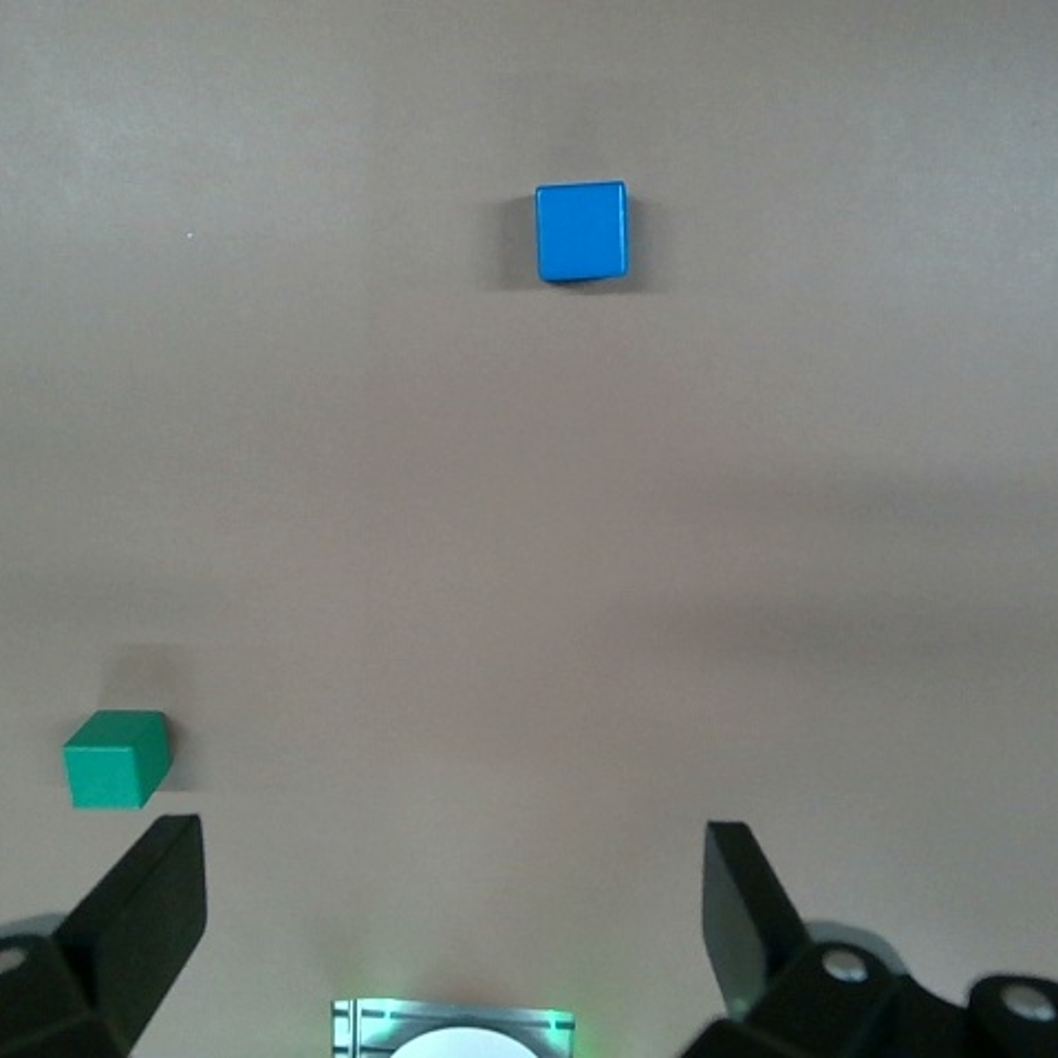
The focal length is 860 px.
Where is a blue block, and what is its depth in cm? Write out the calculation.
Location: (585, 243)
Opposite edges: (580, 183), (585, 280)
Span in the image = √((585 - 580)² + (280 - 183)²) = 97 px
Actual span ≈ 5.1 cm
Depth = focal length · actual span / span in the image = 860 · 5.1 / 97 = 45.2 cm
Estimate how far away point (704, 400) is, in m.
0.543
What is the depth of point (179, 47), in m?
0.485
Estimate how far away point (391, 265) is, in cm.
52.0
